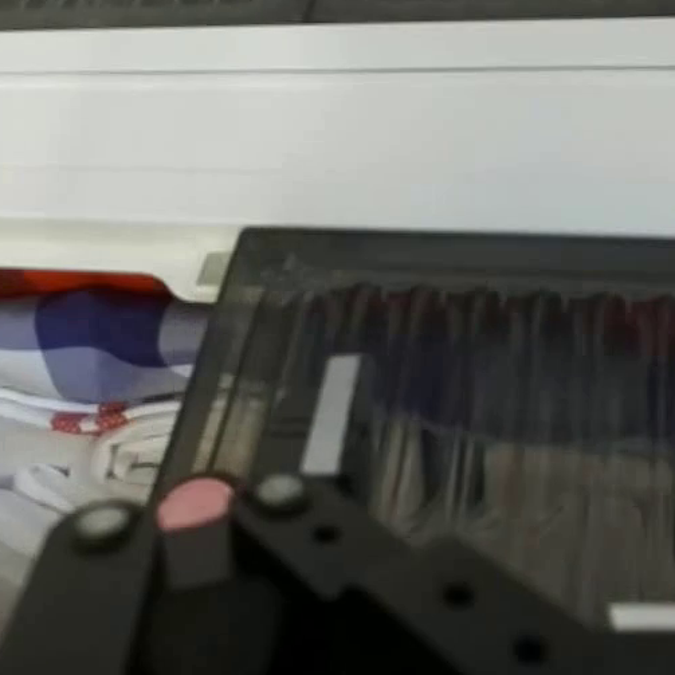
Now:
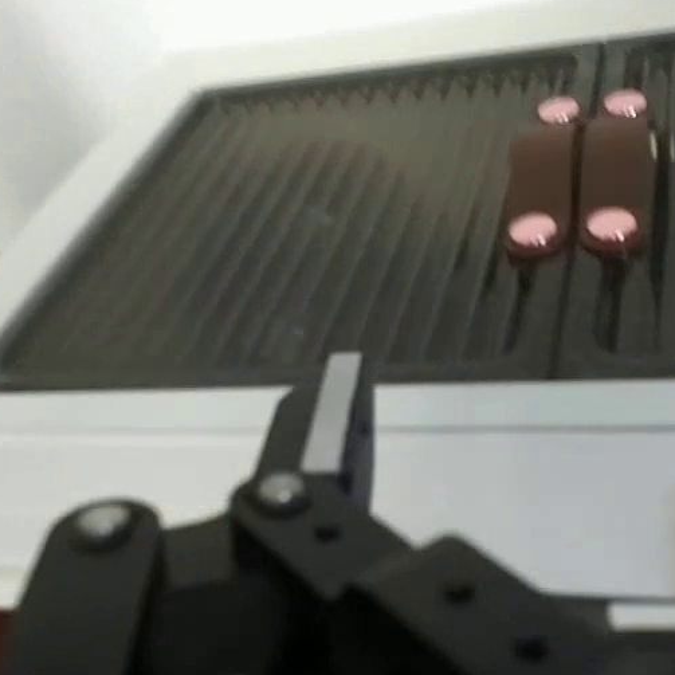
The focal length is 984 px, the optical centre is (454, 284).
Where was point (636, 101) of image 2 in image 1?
out of view
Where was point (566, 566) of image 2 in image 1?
[298, 203]
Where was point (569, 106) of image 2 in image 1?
out of view
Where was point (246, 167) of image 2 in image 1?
out of view
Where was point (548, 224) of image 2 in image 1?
out of view
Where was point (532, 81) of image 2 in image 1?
out of view
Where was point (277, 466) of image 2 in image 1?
on the gripper
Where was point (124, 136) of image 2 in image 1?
out of view
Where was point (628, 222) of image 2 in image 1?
out of view
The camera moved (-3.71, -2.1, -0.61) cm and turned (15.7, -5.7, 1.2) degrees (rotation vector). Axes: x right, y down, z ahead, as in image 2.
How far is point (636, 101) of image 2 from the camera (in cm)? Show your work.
Match in image 1: out of view, so can't triangulate
Depth by eye ≈ 36.4 cm
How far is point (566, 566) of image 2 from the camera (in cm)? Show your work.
Match in image 1: (298, 203)
Lens distortion: small
Without the rotation = (298, 203) rotated by (-15.7, 5.7, -1.2) degrees = (397, 477)
Parallax in x = 397 - 566 = -169 px
Pixels from centre = 397 - 454 = -57 px
Depth = (focal length * move right - pixels from centre * move ahead) / parallax = (984 * (-3.71) - (-57) * (-0.61)) / (-169) = (-3650.64 - 34.77) / (-169) = -3685.41 / (-169) = 21.8 cm
